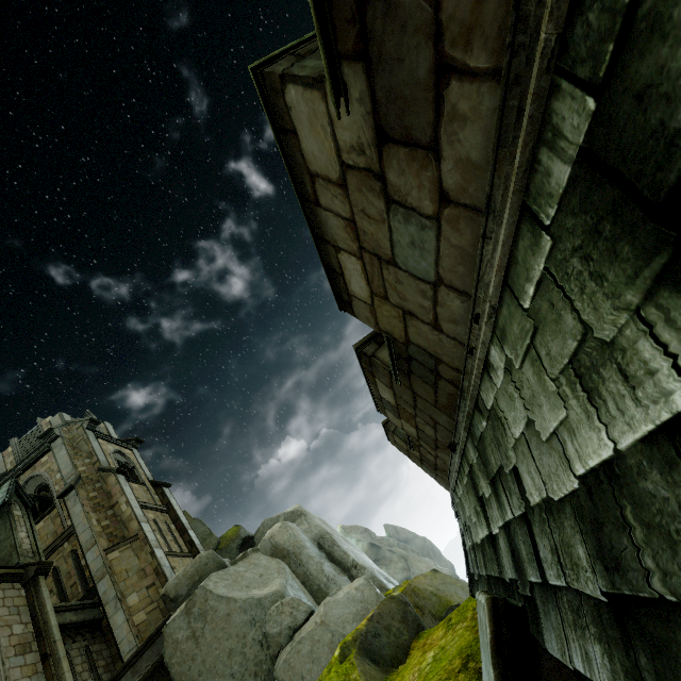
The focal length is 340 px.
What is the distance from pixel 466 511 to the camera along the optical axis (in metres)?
5.38

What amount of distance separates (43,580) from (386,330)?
59.9ft

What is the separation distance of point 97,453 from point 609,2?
86.8ft

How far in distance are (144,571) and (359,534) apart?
59861 millimetres

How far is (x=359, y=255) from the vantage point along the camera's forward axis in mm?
3088

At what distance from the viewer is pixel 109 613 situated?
47.9 ft

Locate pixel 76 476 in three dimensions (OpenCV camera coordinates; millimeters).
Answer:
(-14767, 7577, 19016)

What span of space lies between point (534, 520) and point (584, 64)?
2360mm

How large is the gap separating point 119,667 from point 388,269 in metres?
19.1

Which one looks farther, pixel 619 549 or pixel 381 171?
pixel 381 171

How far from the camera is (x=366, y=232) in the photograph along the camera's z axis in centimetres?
273

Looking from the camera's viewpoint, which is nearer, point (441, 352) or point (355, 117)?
point (355, 117)

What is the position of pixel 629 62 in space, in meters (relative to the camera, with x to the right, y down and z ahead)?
(0.64, -0.62, 0.76)

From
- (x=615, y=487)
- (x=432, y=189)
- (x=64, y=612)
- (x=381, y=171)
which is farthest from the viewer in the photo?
(x=64, y=612)

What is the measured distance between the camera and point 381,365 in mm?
5055

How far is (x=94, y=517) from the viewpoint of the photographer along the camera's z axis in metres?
17.6

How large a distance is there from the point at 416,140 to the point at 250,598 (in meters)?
16.2

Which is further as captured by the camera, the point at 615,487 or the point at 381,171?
the point at 381,171

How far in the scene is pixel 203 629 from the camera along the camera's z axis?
12.7 m

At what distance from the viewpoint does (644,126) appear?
77 cm

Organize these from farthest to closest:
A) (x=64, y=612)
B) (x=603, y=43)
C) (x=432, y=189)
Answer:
(x=64, y=612) > (x=432, y=189) > (x=603, y=43)

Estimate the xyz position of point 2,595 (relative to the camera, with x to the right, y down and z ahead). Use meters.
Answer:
(-12.27, 9.26, 12.37)

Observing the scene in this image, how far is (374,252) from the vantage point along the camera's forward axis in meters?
2.88
